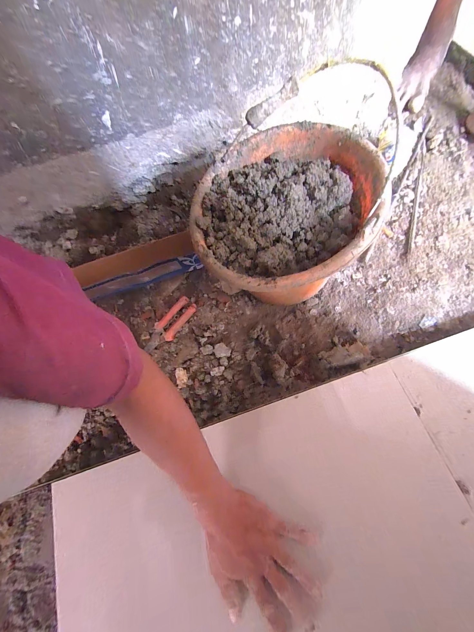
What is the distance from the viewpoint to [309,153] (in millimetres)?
399

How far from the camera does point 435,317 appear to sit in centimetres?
45.5

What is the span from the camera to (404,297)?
47.1 cm

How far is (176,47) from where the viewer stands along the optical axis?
1.210 ft

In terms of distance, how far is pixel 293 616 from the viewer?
30.6 cm

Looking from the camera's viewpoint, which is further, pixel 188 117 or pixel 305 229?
pixel 188 117

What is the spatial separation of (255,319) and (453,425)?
1.167 feet

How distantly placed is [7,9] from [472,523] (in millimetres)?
906

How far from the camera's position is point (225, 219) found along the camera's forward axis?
33.8 cm

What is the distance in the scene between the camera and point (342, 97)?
0.536 m

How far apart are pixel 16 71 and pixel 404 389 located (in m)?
0.754

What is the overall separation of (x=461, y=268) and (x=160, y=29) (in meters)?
0.660

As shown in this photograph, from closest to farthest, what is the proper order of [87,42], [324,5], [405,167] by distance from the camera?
[87,42]
[324,5]
[405,167]

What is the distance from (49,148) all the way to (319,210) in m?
0.491

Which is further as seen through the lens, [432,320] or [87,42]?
[432,320]

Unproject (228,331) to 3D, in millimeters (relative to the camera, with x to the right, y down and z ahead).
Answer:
(-18, 31, 494)

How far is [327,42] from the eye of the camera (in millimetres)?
438

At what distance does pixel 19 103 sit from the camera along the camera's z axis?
376 mm

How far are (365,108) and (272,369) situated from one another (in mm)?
663

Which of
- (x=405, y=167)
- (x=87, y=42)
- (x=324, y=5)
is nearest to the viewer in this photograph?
(x=87, y=42)

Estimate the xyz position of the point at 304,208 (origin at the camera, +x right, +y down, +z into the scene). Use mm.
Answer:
(94, -150, 337)

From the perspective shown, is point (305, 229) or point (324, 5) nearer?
point (305, 229)

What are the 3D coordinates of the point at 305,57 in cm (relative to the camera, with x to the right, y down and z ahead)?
(12.7, -47.7, 44.4)
